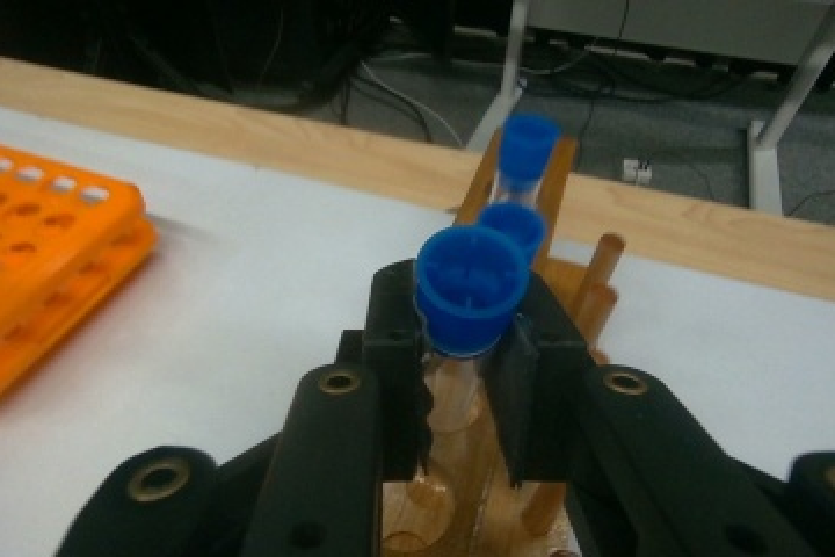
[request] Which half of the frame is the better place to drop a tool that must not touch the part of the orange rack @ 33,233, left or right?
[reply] right
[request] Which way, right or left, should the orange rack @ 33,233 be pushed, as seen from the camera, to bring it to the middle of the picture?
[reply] right
